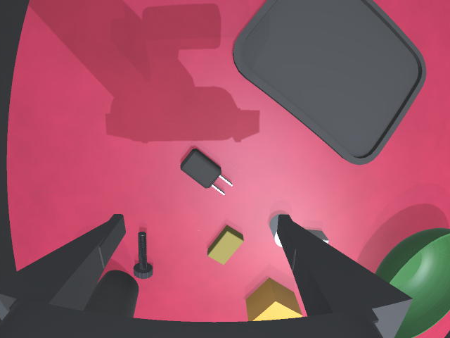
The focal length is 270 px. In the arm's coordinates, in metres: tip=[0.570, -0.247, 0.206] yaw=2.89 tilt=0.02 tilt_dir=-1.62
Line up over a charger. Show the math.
Charger: at (202, 170)
Where the gripper would land: (208, 165)
Error right in the picture ≈ -0.006 m
Error up in the picture ≈ -0.004 m
Picture right, in the arm's axes = (cos(yaw), sin(yaw)) = (cos(2.89), sin(2.89)) = (-0.969, 0.249)
Picture up, in the arm's axes = (-sin(yaw), cos(yaw)) = (-0.249, -0.969)
Move = error right * picture right + error up * picture up = -0.006 * (-0.969, 0.249) + (-0.004) * (-0.249, -0.969) = (0.007, 0.002) m
New position = tip + move = (0.570, -0.247) + (0.007, 0.002) = (0.577, -0.245) m
Distance to move = sqrt(0.007^2 + 0.002^2) = 0.007 m
Lined up before the move (within 0.02 m)? 0.007 < 0.02, so yes
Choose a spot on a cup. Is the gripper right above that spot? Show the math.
Cup: at (114, 295)
Where the gripper would land: (208, 165)
Error right in the picture ≈ -0.109 m
Error up in the picture ≈ -0.141 m
Picture right, in the arm's axes = (cos(yaw), sin(yaw)) = (cos(2.89), sin(2.89)) = (-0.969, 0.249)
Picture up, in the arm's axes = (-sin(yaw), cos(yaw)) = (-0.249, -0.969)
Move = error right * picture right + error up * picture up = -0.109 * (-0.969, 0.249) + (-0.141) * (-0.249, -0.969) = (0.141, 0.109) m
New position = tip + move = (0.570, -0.247) + (0.141, 0.109) = (0.711, -0.138) m
Distance to move = sqrt(0.141^2 + 0.109^2) = 0.178 m
Lined up (within 0.02 m)? 0.178 >= 0.02, so no
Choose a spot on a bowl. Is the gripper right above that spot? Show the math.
Bowl: at (429, 275)
Where the gripper would land: (208, 165)
Error right in the picture ≈ 0.340 m
Error up in the picture ≈ -0.178 m
Picture right, in the arm's axes = (cos(yaw), sin(yaw)) = (cos(2.89), sin(2.89)) = (-0.969, 0.249)
Picture up, in the arm's axes = (-sin(yaw), cos(yaw)) = (-0.249, -0.969)
Move = error right * picture right + error up * picture up = 0.340 * (-0.969, 0.249) + (-0.178) * (-0.249, -0.969) = (-0.285, 0.257) m
New position = tip + move = (0.570, -0.247) + (-0.285, 0.257) = (0.285, 0.010) m
Distance to move = sqrt((-0.285)^2 + 0.257^2) = 0.384 m
Lined up (within 0.02 m)? 0.384 >= 0.02, so no
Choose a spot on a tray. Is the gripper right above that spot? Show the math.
Tray: at (334, 70)
Where the gripper would land: (208, 165)
Error right in the picture ≈ 0.133 m
Error up in the picture ≈ 0.101 m
Picture right, in the arm's axes = (cos(yaw), sin(yaw)) = (cos(2.89), sin(2.89)) = (-0.969, 0.249)
Picture up, in the arm's axes = (-sin(yaw), cos(yaw)) = (-0.249, -0.969)
Move = error right * picture right + error up * picture up = 0.133 * (-0.969, 0.249) + 0.101 * (-0.249, -0.969) = (-0.154, -0.065) m
New position = tip + move = (0.570, -0.247) + (-0.154, -0.065) = (0.416, -0.312) m
Distance to move = sqrt((-0.154)^2 + (-0.065)^2) = 0.167 m
Lined up (within 0.02 m)? 0.167 >= 0.02, so no
